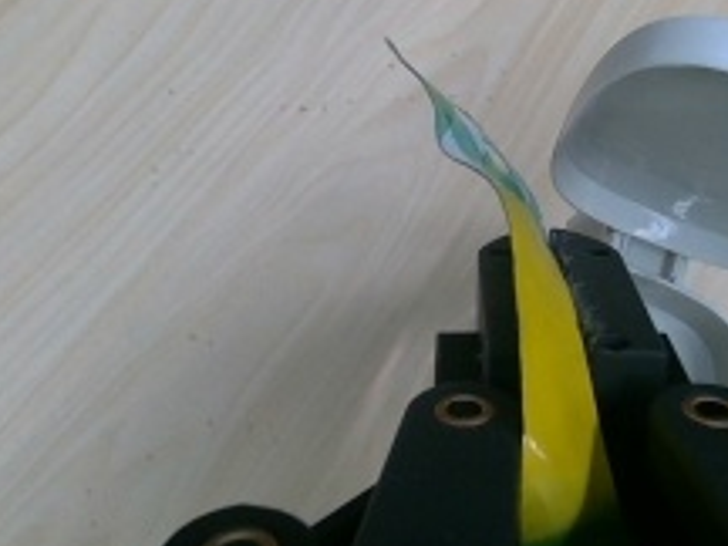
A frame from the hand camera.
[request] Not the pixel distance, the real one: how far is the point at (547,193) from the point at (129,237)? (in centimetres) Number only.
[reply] 16.6
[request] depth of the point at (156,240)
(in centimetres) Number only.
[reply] 29.4
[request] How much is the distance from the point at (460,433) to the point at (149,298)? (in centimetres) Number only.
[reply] 23.7
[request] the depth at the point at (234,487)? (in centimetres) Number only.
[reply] 27.3
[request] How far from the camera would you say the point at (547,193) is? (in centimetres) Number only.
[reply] 29.9
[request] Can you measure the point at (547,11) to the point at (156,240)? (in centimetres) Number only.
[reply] 19.5
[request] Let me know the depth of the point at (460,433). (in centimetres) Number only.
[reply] 6.9
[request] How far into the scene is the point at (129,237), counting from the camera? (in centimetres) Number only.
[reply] 29.4
